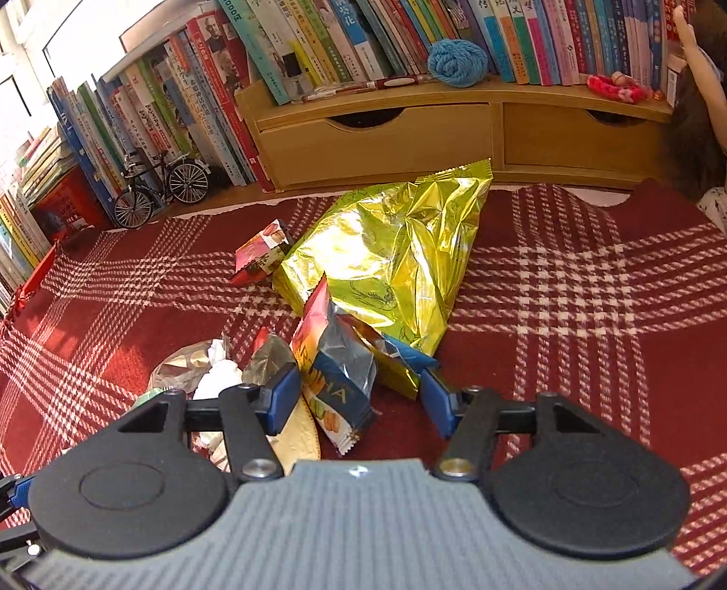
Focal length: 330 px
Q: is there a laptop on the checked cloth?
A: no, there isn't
Q: Range to the point at (341, 363)? I need it in cm. Digits only.
A: 13.1
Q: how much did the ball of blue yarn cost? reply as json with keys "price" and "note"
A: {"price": null, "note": "can't tell the price from a photo"}
Q: Tell me the distance between the camera and the big gold foil bag at (400, 263). I need it in cm. Digits only.
A: 19.5
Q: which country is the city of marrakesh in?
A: marrakesh is in morocco.
Q: The spot at pixel (184, 118) or the spot at pixel (124, 405): which one is farther away from the camera?
A: spot at pixel (184, 118)
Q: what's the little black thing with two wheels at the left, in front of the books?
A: a miniature bicycle
